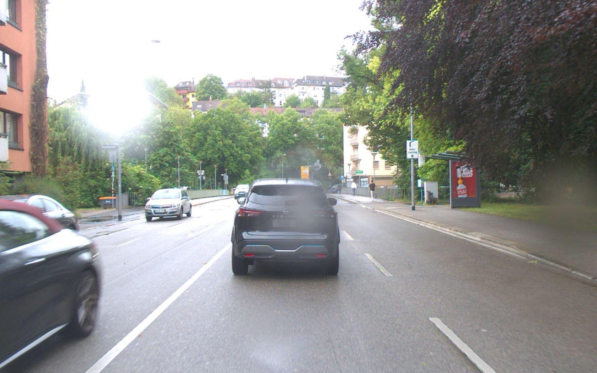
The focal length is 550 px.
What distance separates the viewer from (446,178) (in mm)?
33686

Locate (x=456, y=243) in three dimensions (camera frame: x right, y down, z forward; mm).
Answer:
(4042, 1410, 13994)

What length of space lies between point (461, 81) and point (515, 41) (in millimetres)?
6349

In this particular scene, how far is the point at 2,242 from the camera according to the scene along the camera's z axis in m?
5.01

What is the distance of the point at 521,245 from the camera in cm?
1207

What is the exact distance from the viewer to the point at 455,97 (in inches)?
673

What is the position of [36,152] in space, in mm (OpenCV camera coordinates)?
(-13077, -1636, 27600)

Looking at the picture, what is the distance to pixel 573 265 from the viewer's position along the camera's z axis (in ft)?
32.5

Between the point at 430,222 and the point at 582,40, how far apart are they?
10850 mm

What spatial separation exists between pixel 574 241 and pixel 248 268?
7770 millimetres

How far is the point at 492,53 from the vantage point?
14.9m

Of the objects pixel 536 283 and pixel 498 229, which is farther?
pixel 498 229

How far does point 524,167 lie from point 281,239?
2414 centimetres

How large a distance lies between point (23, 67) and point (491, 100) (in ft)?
73.8

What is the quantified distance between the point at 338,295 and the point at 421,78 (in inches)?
479

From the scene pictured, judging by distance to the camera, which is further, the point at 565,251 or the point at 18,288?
the point at 565,251

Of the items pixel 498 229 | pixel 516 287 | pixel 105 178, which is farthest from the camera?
pixel 105 178

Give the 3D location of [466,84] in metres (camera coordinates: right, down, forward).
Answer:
(5.47, -3.17, 17.66)

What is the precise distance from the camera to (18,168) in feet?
85.6

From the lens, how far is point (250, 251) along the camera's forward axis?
846 cm

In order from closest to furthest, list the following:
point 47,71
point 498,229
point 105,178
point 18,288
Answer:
point 18,288
point 498,229
point 47,71
point 105,178

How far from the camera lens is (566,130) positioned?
15.8 m

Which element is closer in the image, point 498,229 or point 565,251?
point 565,251
